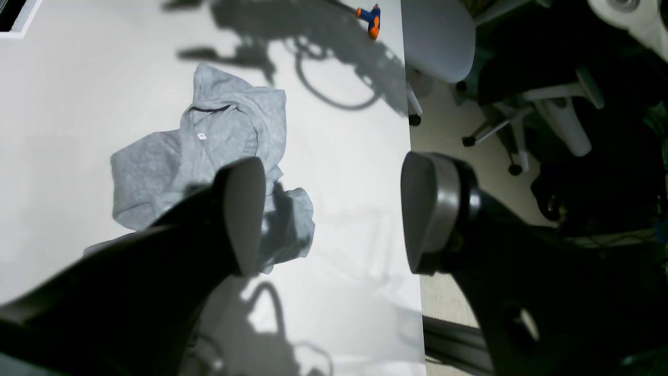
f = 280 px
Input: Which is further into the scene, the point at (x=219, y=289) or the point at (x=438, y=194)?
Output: point at (x=219, y=289)
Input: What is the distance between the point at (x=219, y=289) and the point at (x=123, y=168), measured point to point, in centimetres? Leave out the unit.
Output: 20.4
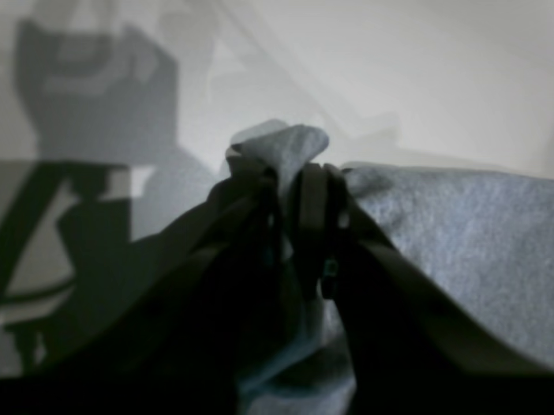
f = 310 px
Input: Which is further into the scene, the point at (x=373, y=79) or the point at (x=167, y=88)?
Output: point at (x=373, y=79)
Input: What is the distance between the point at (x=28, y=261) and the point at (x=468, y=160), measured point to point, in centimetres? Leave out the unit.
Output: 19.1
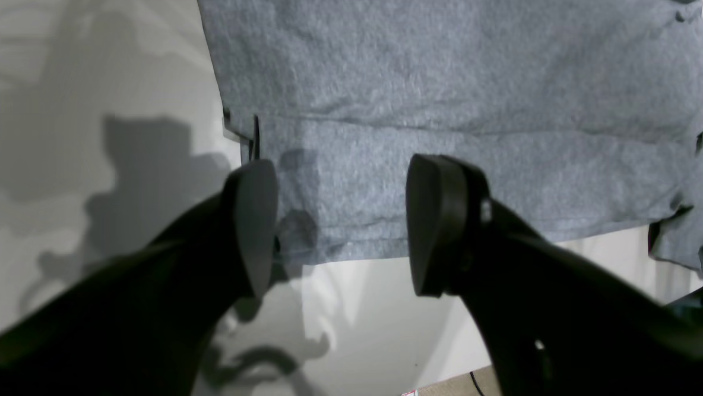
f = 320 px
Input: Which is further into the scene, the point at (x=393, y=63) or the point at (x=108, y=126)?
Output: point at (x=393, y=63)
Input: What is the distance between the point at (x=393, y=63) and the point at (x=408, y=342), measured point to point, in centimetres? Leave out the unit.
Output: 21.8
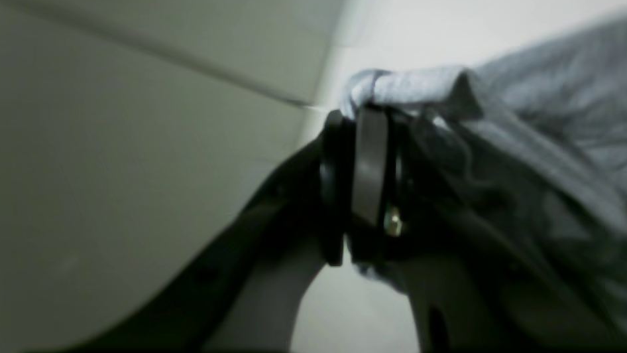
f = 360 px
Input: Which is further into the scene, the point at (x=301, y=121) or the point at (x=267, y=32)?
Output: point at (x=301, y=121)
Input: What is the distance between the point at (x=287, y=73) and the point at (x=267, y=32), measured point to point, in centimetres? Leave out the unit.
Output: 6.9
